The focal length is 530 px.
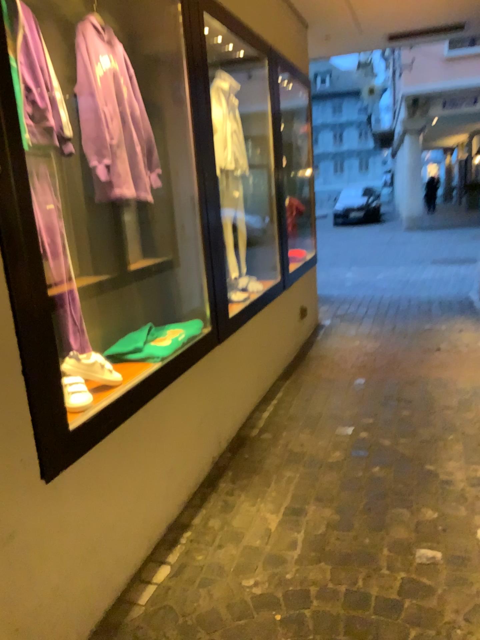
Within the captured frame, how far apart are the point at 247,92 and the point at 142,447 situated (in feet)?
7.84

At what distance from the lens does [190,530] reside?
2.14 metres

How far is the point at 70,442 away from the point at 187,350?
0.90m

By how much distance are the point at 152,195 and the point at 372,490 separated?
64.7 inches

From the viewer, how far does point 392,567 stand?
1.82m

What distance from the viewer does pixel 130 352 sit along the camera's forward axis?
7.09ft

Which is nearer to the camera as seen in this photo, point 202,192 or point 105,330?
point 105,330

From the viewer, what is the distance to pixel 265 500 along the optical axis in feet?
7.54

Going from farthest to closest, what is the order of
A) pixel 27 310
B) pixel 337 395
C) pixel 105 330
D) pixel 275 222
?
pixel 275 222
pixel 337 395
pixel 105 330
pixel 27 310

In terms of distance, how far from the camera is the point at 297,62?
14.3ft

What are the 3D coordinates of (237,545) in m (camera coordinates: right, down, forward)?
(-0.01, 0.88, 2.01)

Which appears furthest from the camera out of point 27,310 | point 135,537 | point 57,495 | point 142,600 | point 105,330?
point 105,330

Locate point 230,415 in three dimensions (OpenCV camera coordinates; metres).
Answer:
(-0.05, 0.55, 2.87)

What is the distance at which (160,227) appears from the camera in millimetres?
2482

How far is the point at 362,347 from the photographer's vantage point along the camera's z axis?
4391 millimetres

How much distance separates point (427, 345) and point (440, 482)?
2048 millimetres

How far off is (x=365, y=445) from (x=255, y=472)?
597 millimetres

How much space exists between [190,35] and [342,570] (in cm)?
224

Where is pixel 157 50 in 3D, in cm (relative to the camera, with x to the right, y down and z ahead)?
(-36, -115, 232)

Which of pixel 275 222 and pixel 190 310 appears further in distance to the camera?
pixel 275 222

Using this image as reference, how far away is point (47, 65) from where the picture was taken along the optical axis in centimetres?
174

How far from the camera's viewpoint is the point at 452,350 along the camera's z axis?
402 cm

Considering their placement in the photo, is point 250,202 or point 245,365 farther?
point 250,202
